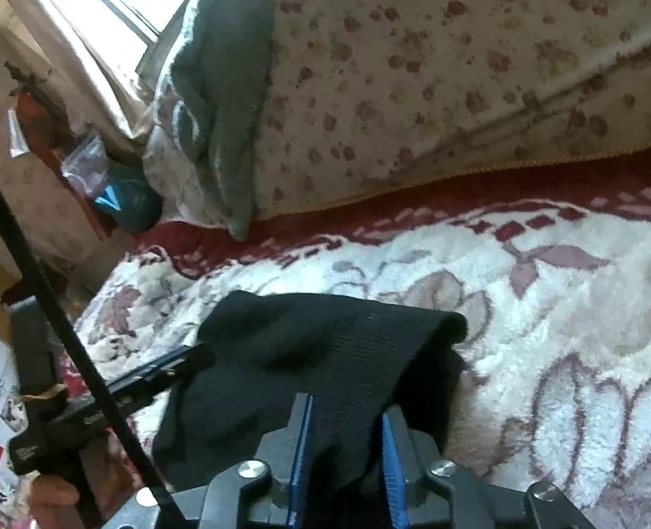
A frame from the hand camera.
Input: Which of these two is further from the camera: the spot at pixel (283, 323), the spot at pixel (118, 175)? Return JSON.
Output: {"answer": "spot at pixel (118, 175)"}
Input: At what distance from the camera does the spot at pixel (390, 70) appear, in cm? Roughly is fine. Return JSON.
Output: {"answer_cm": 40}
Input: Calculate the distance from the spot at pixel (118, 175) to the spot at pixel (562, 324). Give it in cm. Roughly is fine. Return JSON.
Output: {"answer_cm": 135}
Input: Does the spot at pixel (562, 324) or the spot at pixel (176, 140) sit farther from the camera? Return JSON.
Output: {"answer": "spot at pixel (176, 140)"}
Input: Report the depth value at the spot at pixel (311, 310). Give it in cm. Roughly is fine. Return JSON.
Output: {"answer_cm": 19}
